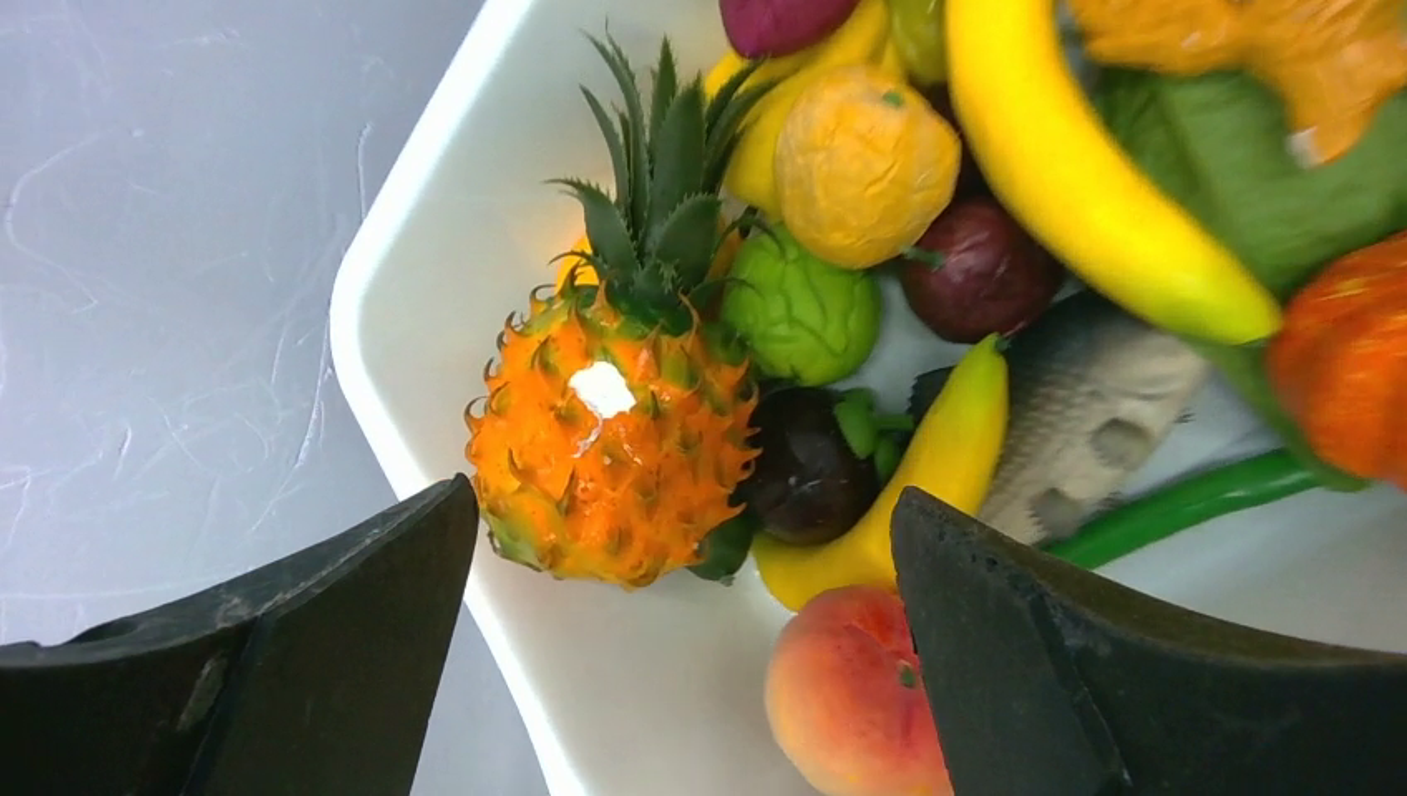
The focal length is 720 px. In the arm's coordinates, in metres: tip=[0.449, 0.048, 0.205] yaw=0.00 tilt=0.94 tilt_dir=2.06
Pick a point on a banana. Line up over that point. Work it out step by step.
Banana: pixel (954, 448)
Spot straight below the gripper: (912, 425)
Error right in the image ≈ 0.026 m
Error up in the image ≈ -0.002 m
Image right, in the arm's axes = (cos(yaw), sin(yaw)) = (cos(0.00), sin(0.00)) = (1.000, 0.000)
Image up, in the arm's axes = (-sin(yaw), cos(yaw)) = (0.000, 1.000)
Move = error right × image right + error up × image up = 0.026 × (1.000, 0.000) + (-0.002) × (0.000, 1.000) = (0.026, -0.002) m
New position = tip + move = (0.449, 0.048) + (0.026, -0.002) = (0.475, 0.046) m
Length of the move = √(0.026² + (-0.002)²) = 0.026 m
Lined up before moving (within 0.02 m)? 0.026 ≥ 0.02, so no
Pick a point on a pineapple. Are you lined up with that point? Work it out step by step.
Pineapple: pixel (608, 451)
Spot straight below the gripper: (912, 425)
Error right in the image ≈ -0.058 m
Error up in the image ≈ -0.001 m
Image right, in the arm's axes = (cos(yaw), sin(yaw)) = (cos(0.00), sin(0.00)) = (1.000, 0.000)
Image up, in the arm's axes = (-sin(yaw), cos(yaw)) = (0.000, 1.000)
Move = error right × image right + error up × image up = -0.058 × (1.000, 0.000) + (-0.001) × (0.000, 1.000) = (-0.058, -0.001) m
New position = tip + move = (0.449, 0.048) + (-0.058, -0.001) = (0.391, 0.047) m
Length of the move = √((-0.058)² + (-0.001)²) = 0.058 m
Lined up (within 0.02 m)? 0.058 ≥ 0.02, so no
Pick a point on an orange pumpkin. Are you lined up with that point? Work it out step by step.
Orange pumpkin: pixel (1336, 357)
Spot straight below the gripper: (912, 425)
Error right in the image ≈ 0.118 m
Error up in the image ≈ 0.029 m
Image right, in the arm's axes = (cos(yaw), sin(yaw)) = (cos(0.00), sin(0.00)) = (1.000, 0.000)
Image up, in the arm's axes = (-sin(yaw), cos(yaw)) = (0.000, 1.000)
Move = error right × image right + error up × image up = 0.118 × (1.000, 0.000) + 0.029 × (0.000, 1.000) = (0.118, 0.029) m
New position = tip + move = (0.449, 0.048) + (0.118, 0.029) = (0.567, 0.077) m
Length of the move = √(0.118² + 0.029²) = 0.122 m
Lined up (within 0.02 m)? 0.122 ≥ 0.02, so no
